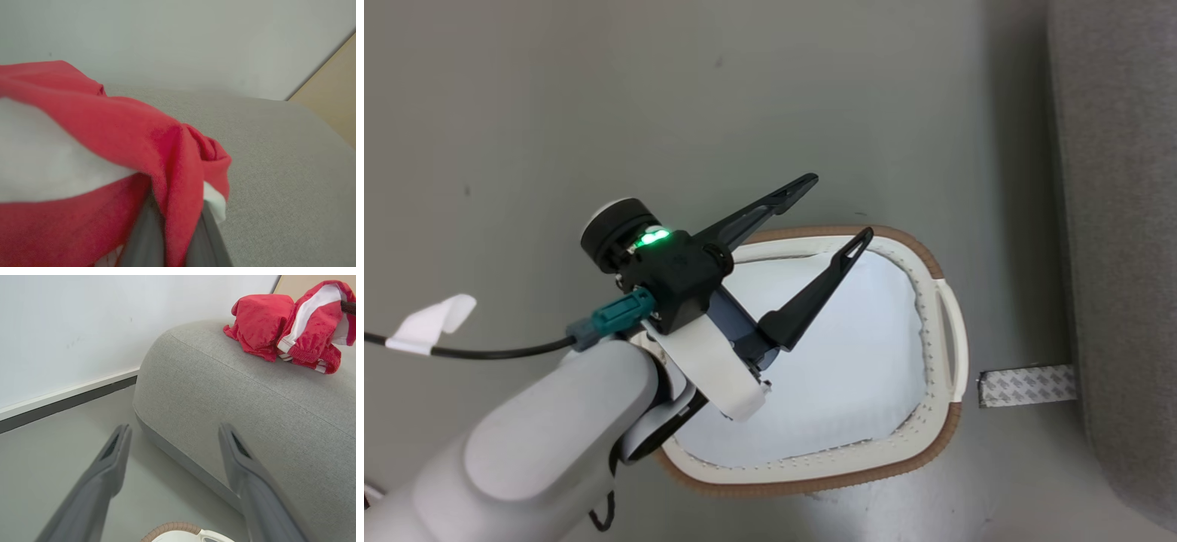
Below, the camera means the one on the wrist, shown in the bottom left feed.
Report the depth value at the seat @ x=284, y=434. Reply in plain English.
=> The seat @ x=284, y=434 sits about 0.371m away.
The point at x=47, y=404 vs the point at x=335, y=419: is the first one farther from the camera?
=> yep
depth from camera for the point at x=166, y=431
Reply in plain English.
=> Around 0.507m.
If I drew a straight line from the seat @ x=284, y=434 to the point at x=49, y=509, how long would it be? Reply in plain English.
=> Close to 0.478m.
Need depth of the point at x=225, y=308 from the camera. Reply in plain English.
=> Somewhere near 1.130m.
Could you estimate how far the point at x=95, y=393 is from the camera? Reply in plain English.
=> 0.707m.
Please report the distance between the lens and the point at x=205, y=372. Reply in plain English.
=> I'd estimate 0.432m.
